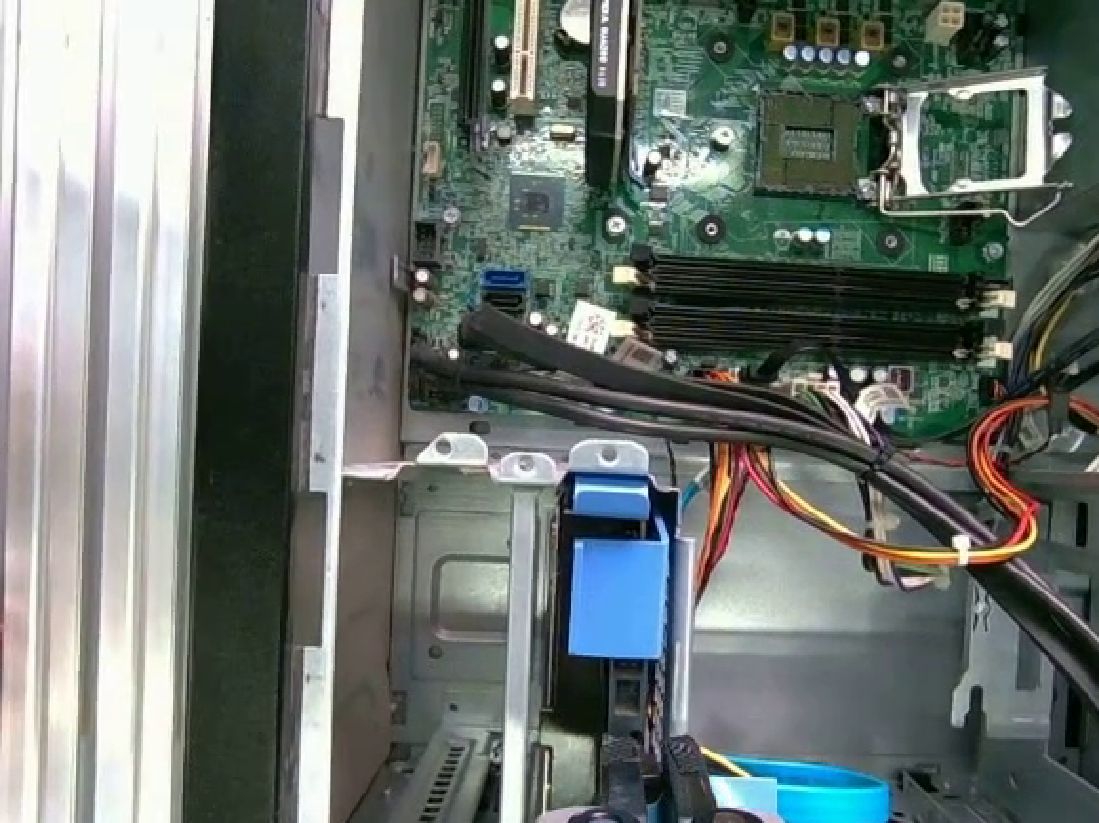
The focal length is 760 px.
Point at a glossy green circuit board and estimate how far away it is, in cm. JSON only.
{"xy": [692, 94], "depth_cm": 30.6}
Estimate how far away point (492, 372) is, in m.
0.24
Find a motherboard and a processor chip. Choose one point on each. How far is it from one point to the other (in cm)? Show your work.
Motherboard: pixel (644, 172), depth ≈ 30.2 cm
Processor chip: pixel (806, 132), depth ≈ 30.6 cm
Offset across the image ≈ 6.9 cm
Depth offset = 30.6 − 30.2 = 0.4 cm
Total distance = √(offset across the image² + depth offset²) = √(6.9² + 0.4²) = 6.9 cm
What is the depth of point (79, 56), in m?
0.31
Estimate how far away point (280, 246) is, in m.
0.14
